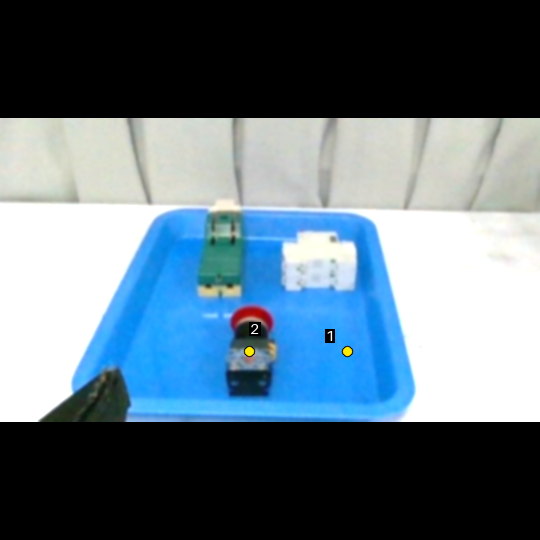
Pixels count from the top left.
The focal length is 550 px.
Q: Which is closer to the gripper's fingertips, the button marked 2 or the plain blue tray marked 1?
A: The button.
